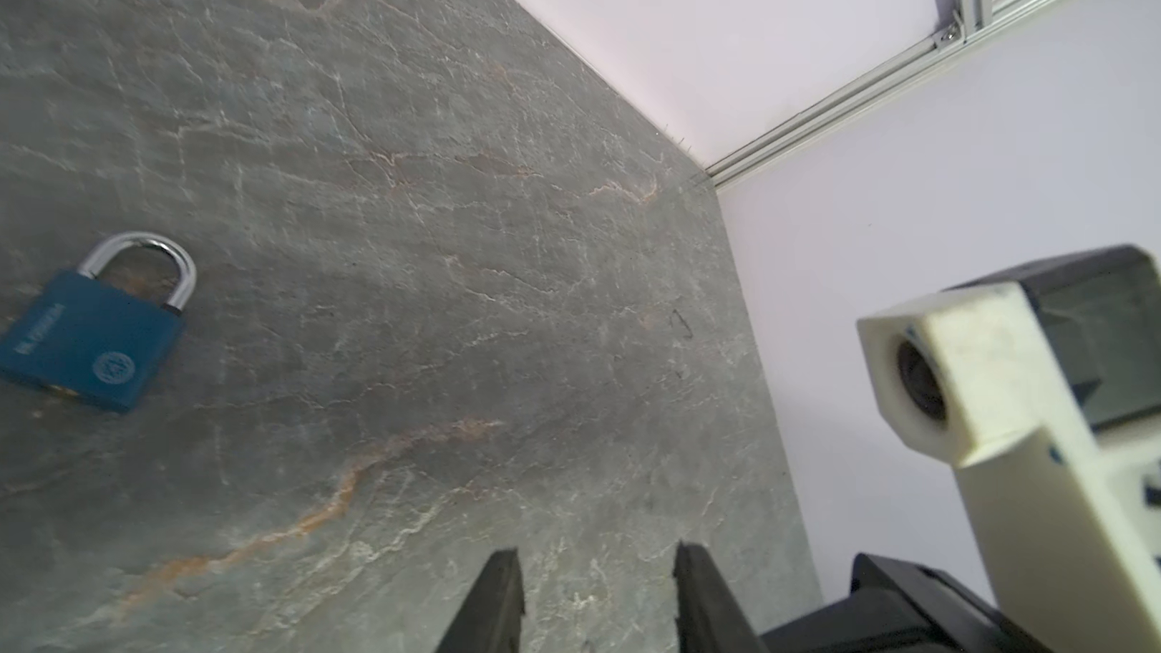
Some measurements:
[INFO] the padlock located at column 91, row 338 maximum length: 6cm.
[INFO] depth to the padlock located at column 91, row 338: 16cm.
